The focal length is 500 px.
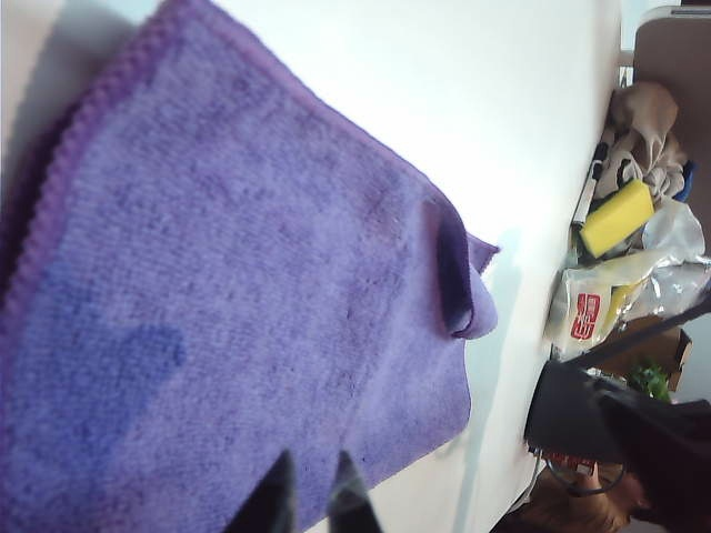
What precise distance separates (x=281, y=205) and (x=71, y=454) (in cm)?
7.8

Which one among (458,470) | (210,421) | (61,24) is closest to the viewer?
(61,24)

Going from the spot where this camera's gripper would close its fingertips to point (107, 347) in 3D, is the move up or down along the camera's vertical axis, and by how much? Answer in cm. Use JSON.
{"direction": "up", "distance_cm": 2.1}

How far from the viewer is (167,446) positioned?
129 mm

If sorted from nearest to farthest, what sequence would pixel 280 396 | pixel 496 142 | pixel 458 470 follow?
pixel 280 396
pixel 496 142
pixel 458 470

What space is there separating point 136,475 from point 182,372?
0.084 ft

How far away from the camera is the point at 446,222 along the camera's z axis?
245mm

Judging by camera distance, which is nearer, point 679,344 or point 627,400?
point 627,400

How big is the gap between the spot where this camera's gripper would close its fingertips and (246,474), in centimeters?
7.5

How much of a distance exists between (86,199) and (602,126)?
0.80m

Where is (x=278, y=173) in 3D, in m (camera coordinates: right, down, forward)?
(-0.024, -0.026, 0.139)

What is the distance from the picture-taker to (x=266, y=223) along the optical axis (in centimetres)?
14.0

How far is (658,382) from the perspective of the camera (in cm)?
148.3

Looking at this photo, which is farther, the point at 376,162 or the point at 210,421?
the point at 376,162

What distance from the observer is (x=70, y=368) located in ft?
0.33

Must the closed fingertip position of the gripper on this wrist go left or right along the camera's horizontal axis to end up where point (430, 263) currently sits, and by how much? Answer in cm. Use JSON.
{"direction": "right", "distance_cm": 4.2}

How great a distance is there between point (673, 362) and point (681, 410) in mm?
1356

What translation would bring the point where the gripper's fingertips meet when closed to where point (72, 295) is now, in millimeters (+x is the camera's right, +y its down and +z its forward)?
(-47, -33, 2)

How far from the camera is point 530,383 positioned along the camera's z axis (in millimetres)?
759

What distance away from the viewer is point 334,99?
16.6 centimetres

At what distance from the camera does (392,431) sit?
0.860 ft

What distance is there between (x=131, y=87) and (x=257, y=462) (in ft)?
0.39

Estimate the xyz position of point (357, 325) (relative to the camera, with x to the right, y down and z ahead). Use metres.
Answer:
(-0.003, 0.023, 0.198)

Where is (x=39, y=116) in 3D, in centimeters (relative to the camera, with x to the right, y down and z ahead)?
(-5.8, -2.7, 9.1)

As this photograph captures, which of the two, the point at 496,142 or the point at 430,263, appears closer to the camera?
the point at 430,263

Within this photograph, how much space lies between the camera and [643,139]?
0.73 metres

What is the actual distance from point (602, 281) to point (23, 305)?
0.72 m
